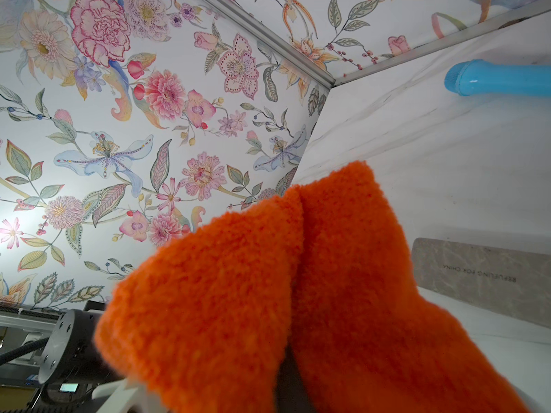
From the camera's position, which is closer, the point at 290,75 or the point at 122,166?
the point at 122,166

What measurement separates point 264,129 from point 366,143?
0.371 metres

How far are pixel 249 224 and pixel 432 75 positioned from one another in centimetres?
57.9

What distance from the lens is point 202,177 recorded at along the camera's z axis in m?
0.766

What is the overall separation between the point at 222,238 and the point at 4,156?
2.841 feet

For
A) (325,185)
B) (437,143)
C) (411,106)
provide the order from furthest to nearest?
(411,106), (437,143), (325,185)

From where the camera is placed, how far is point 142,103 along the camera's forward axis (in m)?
0.644

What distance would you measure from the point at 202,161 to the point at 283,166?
0.300m

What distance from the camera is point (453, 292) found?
319mm

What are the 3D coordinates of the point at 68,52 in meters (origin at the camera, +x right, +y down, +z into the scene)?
(-0.555, -0.386, 0.547)

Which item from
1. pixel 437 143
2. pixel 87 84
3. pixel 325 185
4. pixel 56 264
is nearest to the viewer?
pixel 325 185

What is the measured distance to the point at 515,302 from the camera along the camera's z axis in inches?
10.80

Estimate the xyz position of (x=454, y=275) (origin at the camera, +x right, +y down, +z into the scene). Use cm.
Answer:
(22.6, 8.1, 32.4)

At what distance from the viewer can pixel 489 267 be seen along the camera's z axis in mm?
299

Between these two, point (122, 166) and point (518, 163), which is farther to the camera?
point (122, 166)

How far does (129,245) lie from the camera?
28.32 inches

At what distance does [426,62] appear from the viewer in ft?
1.660

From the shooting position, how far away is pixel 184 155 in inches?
28.59

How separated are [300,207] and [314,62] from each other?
834 mm

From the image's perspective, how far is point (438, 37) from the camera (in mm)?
523

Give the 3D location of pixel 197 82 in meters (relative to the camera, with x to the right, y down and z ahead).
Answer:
(-0.247, -0.365, 0.692)

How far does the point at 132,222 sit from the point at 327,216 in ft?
2.588

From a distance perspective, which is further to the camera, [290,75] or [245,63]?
[290,75]
